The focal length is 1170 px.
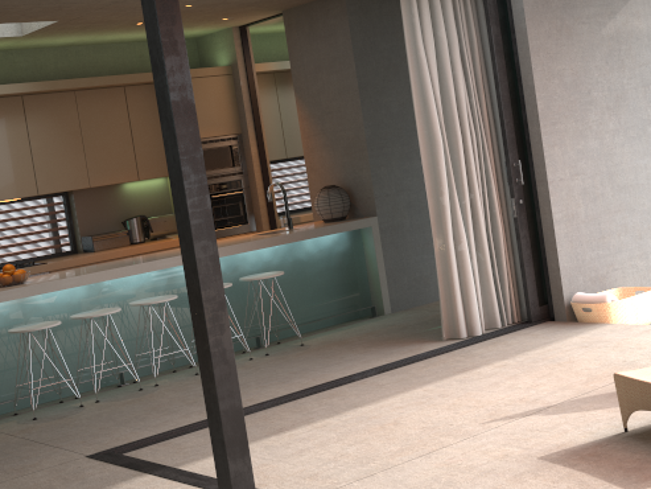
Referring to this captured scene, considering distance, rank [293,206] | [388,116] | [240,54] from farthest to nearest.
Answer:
[293,206] > [240,54] > [388,116]

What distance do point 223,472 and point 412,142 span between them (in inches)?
237

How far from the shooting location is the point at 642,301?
883 centimetres

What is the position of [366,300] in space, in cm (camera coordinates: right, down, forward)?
(38, 51, 1075)

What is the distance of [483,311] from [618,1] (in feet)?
9.20

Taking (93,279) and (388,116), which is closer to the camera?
(93,279)

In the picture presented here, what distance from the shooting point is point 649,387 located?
5437mm

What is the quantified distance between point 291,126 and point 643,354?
633 centimetres

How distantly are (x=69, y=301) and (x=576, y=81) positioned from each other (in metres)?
4.29

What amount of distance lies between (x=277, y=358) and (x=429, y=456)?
139 inches

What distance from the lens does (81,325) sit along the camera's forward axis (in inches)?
359

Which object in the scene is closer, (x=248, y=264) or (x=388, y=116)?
(x=248, y=264)

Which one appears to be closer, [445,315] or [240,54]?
[445,315]

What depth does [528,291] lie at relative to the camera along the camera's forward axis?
355 inches

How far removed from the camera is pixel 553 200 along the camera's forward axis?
29.2 ft

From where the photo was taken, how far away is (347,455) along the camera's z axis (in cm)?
613

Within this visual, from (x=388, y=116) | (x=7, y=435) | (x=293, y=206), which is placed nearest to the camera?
(x=7, y=435)

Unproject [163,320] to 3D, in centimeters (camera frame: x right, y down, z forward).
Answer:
(-126, 59, 926)

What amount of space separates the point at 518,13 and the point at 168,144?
4365mm

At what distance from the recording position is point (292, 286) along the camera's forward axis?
33.7ft

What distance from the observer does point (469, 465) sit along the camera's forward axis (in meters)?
5.57

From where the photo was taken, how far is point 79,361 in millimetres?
9119

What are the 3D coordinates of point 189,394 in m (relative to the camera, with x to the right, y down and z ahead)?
(-0.95, 1.06, 8.37)
